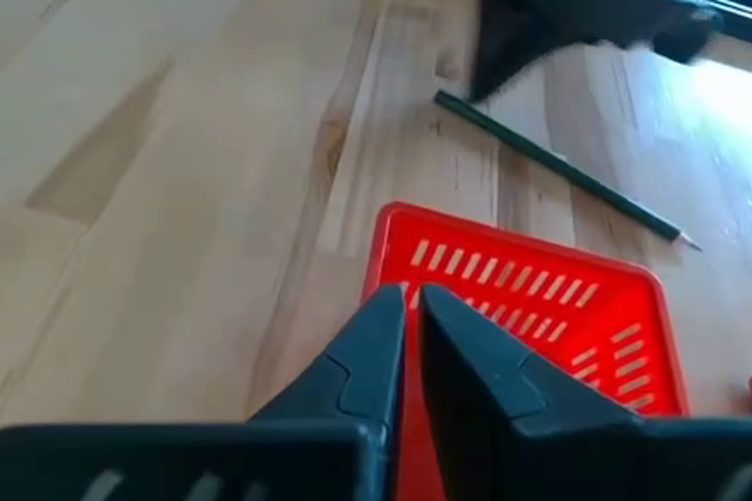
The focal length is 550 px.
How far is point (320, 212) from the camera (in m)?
0.265
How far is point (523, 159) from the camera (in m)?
0.322
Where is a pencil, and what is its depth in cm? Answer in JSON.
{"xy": [450, 101], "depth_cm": 33.5}
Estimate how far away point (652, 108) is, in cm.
38.7
